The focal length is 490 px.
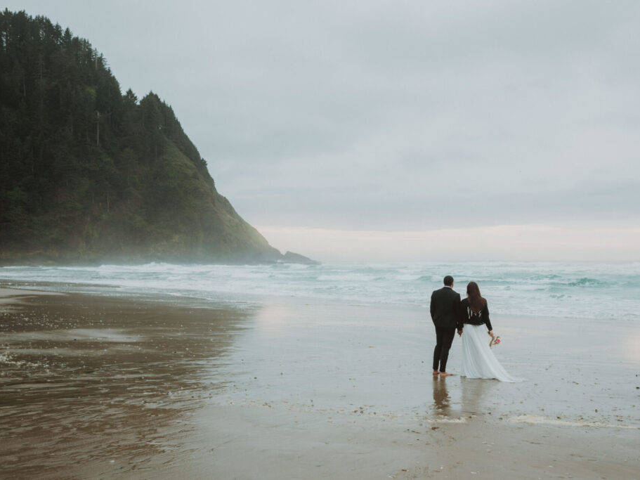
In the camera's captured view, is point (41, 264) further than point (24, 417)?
Yes

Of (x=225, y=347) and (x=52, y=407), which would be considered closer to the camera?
(x=52, y=407)

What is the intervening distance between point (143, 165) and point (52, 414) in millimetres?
80014

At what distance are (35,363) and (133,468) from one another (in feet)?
17.2

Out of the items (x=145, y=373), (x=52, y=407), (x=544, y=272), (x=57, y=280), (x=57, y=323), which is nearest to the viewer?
(x=52, y=407)

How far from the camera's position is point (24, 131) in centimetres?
7433

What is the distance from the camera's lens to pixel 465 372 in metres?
8.18

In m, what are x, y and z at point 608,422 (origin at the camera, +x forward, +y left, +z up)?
(5.57, -3.31, -2.09)

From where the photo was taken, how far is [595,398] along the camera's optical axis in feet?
21.9

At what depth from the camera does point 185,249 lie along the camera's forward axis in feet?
239

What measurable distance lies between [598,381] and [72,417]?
24.6 ft

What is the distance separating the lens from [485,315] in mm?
8257

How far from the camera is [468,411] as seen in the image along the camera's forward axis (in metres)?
5.99

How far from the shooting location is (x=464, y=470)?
408 cm

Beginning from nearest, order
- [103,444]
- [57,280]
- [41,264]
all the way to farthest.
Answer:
[103,444], [57,280], [41,264]

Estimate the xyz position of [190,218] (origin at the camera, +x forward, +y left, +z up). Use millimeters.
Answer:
(76879, 20024, 3248)

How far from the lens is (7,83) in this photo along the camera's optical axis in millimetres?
77222

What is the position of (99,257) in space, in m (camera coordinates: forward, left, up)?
(68.39, 30.08, -2.40)

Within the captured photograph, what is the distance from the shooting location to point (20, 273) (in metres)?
44.7

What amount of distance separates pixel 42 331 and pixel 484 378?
10.1 m

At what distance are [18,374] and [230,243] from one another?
235 feet

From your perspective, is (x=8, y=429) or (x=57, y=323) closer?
(x=8, y=429)

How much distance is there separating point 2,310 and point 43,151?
65767 mm
